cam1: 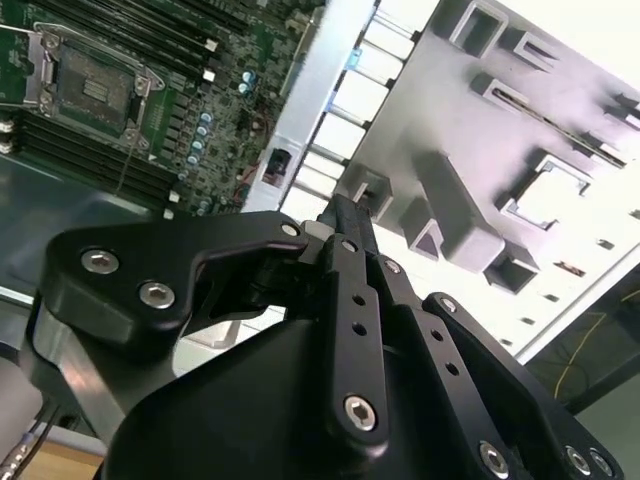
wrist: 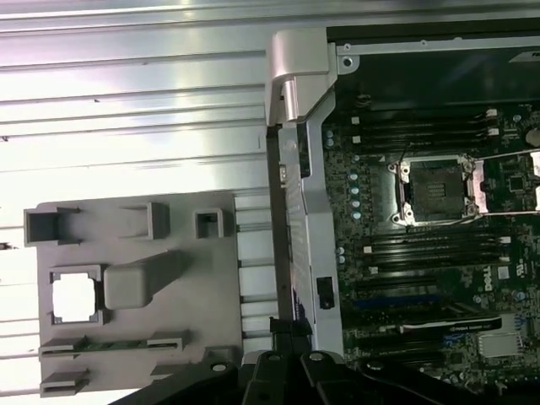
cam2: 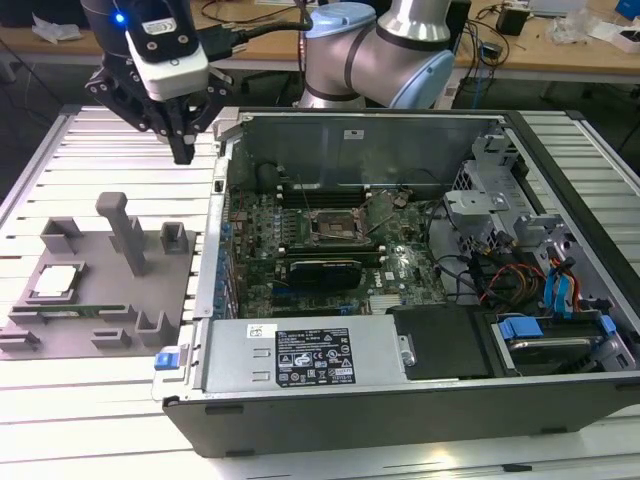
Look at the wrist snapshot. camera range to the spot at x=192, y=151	376 mm
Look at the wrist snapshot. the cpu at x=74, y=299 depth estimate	346 mm
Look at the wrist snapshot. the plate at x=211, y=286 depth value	367 mm
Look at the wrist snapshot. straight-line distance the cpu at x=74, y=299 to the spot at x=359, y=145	341 mm
